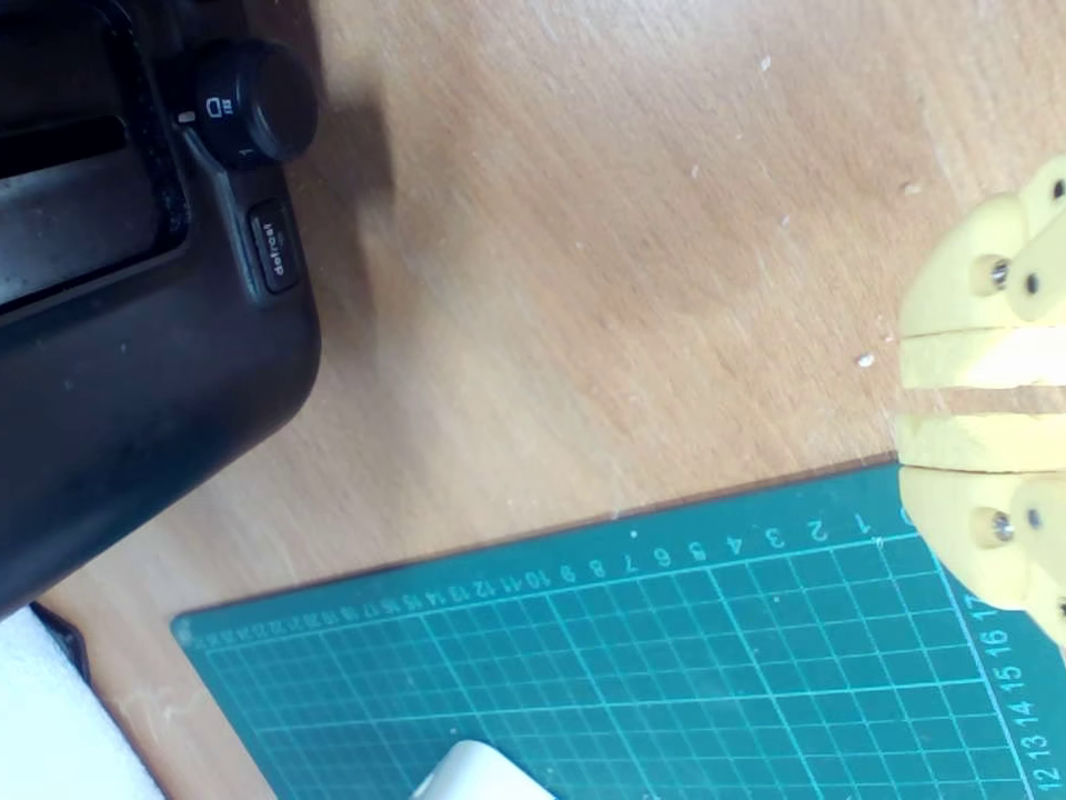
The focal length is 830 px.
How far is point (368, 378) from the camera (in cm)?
35.8
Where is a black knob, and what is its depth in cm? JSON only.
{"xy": [254, 103], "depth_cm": 24.5}
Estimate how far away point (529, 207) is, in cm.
28.8
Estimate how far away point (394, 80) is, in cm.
29.4
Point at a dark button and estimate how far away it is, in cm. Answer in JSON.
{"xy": [270, 218], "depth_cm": 28.1}
